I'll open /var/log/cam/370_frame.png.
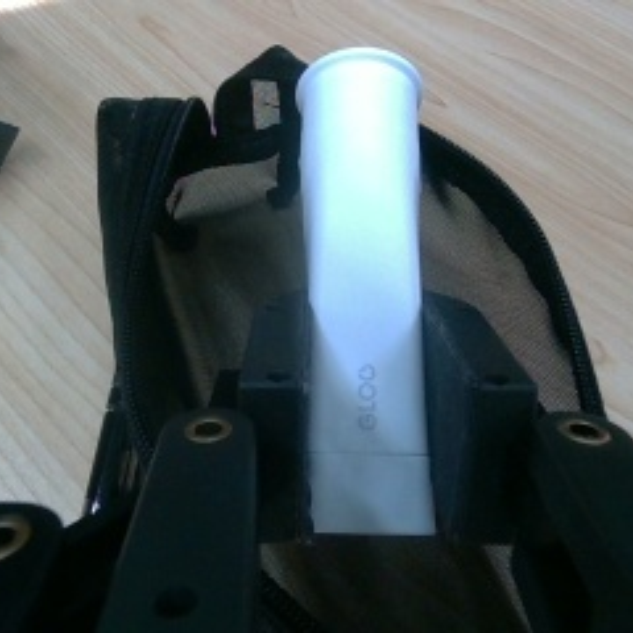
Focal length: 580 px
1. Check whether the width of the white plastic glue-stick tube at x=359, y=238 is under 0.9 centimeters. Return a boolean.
False
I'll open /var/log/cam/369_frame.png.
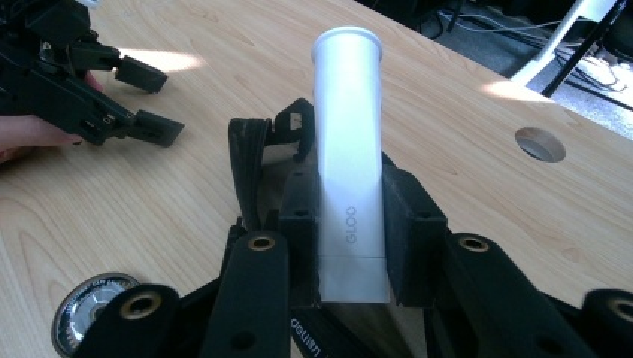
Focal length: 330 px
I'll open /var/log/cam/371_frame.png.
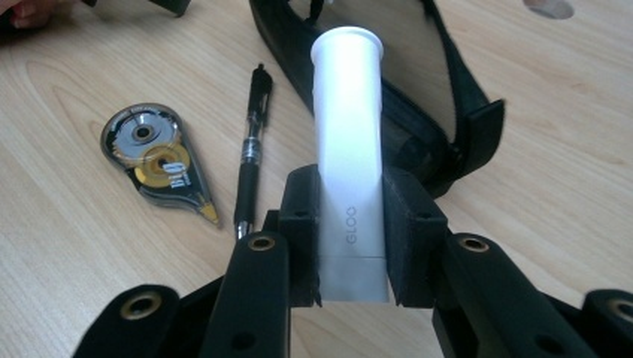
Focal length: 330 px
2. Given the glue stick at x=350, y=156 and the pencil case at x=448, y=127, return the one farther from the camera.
pencil case
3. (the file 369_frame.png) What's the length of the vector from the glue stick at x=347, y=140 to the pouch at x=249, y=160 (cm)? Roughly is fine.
9
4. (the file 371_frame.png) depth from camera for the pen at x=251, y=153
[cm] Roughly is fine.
20
